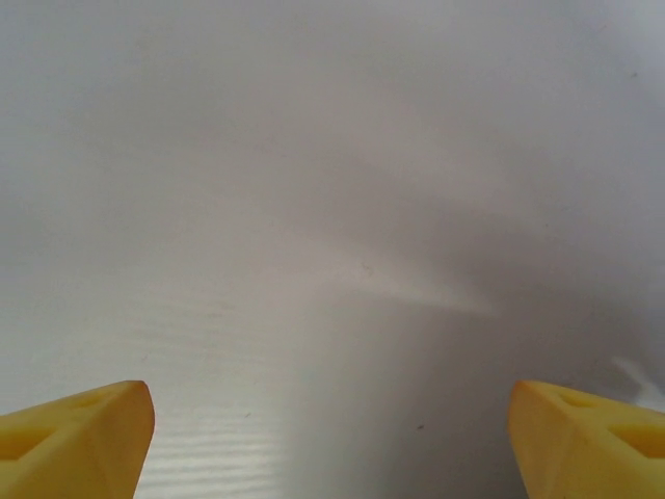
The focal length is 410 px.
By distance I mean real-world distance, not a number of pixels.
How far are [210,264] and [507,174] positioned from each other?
0.152 meters

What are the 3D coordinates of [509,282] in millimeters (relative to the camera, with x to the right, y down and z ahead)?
(94, 17, 212)

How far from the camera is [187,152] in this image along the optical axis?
0.140m

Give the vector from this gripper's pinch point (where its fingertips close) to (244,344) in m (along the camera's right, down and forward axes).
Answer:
(-0.034, 0.001, 0.061)

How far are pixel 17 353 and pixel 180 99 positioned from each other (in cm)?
9.5

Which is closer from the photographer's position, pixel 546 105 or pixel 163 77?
pixel 163 77

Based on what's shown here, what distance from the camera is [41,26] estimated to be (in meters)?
0.119

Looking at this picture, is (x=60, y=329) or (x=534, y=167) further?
(x=534, y=167)

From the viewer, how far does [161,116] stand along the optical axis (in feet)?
0.444

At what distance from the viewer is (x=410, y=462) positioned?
19.4 cm

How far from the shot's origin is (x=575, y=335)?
0.787ft

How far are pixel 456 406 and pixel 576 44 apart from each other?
0.203 metres

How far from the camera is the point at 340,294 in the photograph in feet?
0.557

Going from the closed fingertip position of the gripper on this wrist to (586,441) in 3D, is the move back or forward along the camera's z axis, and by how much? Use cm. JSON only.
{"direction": "back", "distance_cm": 2.6}

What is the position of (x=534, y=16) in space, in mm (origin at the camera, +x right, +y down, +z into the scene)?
(104, -118, 204)

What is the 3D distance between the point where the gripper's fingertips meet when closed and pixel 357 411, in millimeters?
94

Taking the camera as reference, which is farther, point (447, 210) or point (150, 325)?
point (447, 210)

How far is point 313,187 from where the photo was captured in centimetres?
16.1

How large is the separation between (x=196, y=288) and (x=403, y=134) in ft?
0.349

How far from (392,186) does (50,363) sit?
140mm

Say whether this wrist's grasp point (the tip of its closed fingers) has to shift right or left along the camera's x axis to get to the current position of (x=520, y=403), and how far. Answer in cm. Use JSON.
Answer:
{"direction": "right", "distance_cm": 4.0}

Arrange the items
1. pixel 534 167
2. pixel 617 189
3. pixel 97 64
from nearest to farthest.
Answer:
pixel 97 64
pixel 534 167
pixel 617 189

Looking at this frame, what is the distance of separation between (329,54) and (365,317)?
0.354 feet

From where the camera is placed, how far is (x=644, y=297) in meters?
0.268

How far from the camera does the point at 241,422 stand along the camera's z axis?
0.156 metres

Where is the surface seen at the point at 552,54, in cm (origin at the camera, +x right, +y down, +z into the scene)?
(11.7, -10.2, 21.1)

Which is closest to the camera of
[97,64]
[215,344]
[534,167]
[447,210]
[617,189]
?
[97,64]
